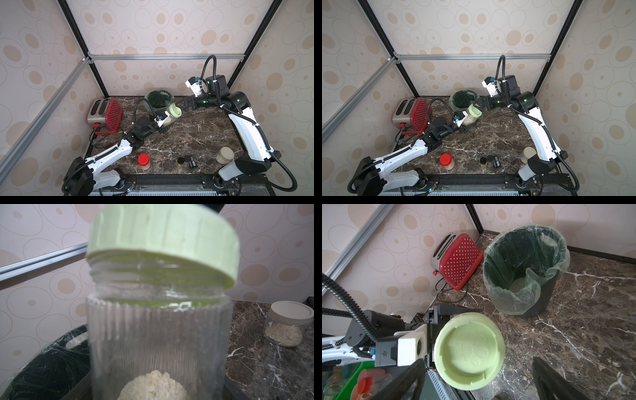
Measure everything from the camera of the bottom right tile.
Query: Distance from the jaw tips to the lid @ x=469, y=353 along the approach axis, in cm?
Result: 2
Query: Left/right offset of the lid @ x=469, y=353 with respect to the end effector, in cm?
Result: left by 1
